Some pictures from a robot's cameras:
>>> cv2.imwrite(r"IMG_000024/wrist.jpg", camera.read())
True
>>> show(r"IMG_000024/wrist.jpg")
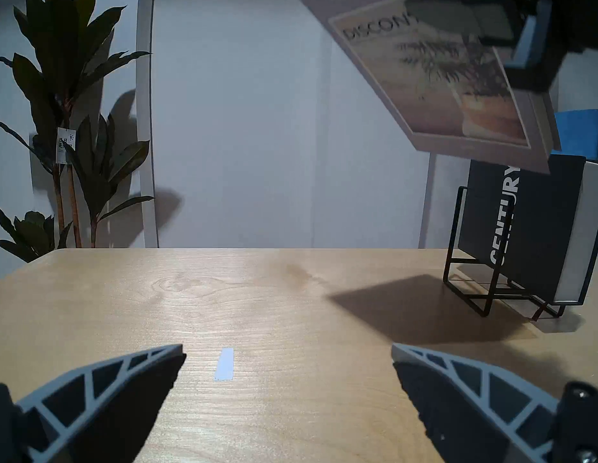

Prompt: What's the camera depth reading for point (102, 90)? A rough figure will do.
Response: 1184 mm.

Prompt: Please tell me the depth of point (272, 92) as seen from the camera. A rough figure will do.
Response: 1480 mm.

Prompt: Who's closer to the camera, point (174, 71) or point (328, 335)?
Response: Looks like point (328, 335).

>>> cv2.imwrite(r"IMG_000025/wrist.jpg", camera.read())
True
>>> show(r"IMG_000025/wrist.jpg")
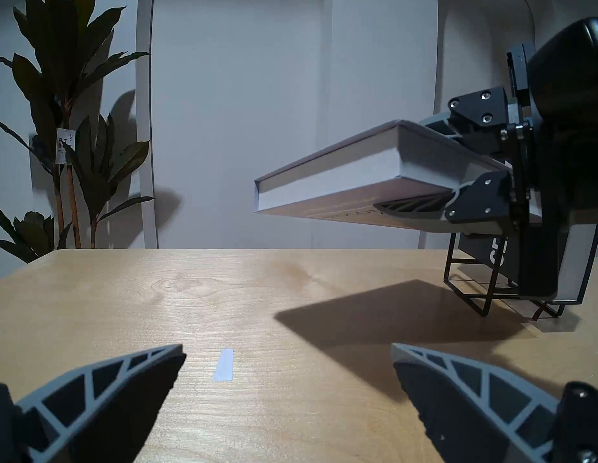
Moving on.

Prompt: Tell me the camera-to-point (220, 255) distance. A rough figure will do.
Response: 549 mm, roughly.

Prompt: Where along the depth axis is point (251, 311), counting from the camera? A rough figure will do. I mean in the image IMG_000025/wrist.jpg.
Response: That's 342 mm.

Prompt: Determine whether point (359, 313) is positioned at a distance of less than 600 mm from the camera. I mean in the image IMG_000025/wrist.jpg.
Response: yes

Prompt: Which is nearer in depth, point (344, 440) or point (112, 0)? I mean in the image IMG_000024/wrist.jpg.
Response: Point (344, 440) is closest.

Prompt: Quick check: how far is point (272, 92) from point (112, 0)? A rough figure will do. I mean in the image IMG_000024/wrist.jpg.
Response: Around 784 mm, point to point.

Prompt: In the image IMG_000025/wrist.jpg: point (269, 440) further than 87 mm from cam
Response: yes

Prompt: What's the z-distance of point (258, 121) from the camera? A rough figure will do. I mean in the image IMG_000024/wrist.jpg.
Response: That's 1497 mm.

